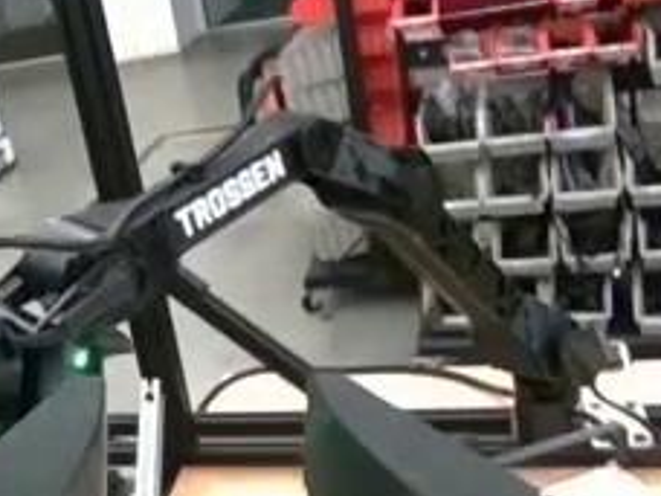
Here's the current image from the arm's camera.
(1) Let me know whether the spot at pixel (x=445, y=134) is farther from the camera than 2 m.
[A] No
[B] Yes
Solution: B
